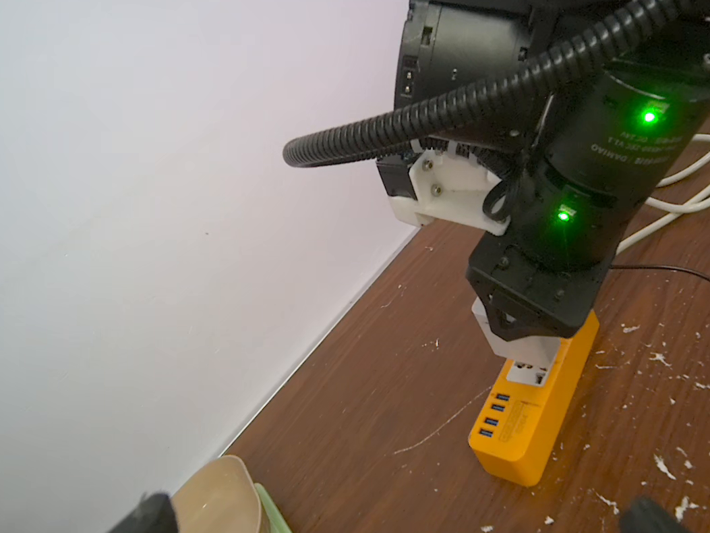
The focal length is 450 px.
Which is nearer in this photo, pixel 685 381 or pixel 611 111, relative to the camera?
pixel 611 111

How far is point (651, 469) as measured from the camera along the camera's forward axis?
0.944 ft

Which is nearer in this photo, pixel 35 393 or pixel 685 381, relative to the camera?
pixel 685 381

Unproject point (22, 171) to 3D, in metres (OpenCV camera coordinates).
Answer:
(-0.325, -0.090, 0.477)

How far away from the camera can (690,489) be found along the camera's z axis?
0.266 meters

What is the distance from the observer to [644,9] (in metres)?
0.117

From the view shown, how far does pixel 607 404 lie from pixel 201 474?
364 millimetres

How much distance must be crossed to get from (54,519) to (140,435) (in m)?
0.106

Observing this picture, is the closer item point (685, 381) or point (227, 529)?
point (685, 381)

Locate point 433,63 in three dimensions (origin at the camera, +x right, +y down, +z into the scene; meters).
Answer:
(0.030, -0.071, 0.167)

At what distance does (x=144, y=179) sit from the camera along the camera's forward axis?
21.04 inches

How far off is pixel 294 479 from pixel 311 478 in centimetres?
2.3

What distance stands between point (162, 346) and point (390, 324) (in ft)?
0.898

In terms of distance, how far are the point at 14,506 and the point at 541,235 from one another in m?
0.581

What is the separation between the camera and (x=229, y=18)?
0.564 metres

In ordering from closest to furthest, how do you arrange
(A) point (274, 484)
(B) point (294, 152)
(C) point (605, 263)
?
(B) point (294, 152) < (C) point (605, 263) < (A) point (274, 484)

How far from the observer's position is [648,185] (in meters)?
0.178

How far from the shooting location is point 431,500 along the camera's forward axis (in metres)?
0.366

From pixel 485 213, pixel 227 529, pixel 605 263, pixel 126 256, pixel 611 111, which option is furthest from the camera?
pixel 126 256

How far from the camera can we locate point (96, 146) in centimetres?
50.6

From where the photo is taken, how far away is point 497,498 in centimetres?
33.6

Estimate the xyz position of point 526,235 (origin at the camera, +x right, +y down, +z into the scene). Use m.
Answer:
(0.088, -0.015, 0.223)

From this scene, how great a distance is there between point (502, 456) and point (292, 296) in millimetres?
386
